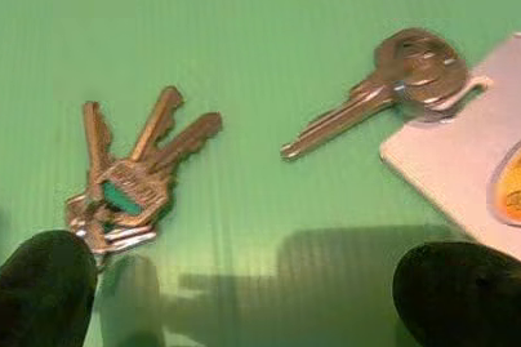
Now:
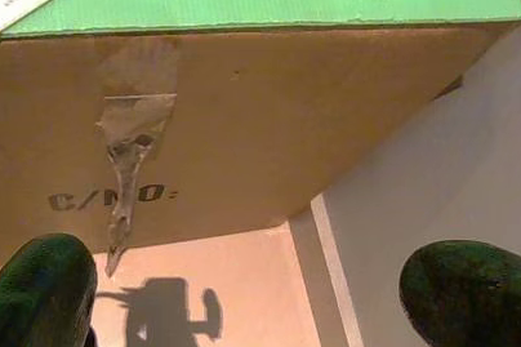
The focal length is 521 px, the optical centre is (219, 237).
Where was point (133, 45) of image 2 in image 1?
out of view
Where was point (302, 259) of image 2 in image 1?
out of view
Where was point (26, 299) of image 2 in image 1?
on the gripper
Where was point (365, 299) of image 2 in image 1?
out of view
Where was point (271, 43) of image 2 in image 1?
out of view
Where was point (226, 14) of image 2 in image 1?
out of view
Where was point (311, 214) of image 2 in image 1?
out of view
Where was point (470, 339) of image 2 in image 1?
on the gripper
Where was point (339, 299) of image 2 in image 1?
out of view
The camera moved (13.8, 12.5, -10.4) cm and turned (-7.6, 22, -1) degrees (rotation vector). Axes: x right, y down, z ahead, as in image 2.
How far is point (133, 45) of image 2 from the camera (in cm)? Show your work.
Same point in image 1: out of view, so can't triangulate
Depth ≈ 27.2 cm
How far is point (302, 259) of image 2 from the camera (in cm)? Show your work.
Same point in image 1: out of view, so can't triangulate
Depth ≈ 74.5 cm
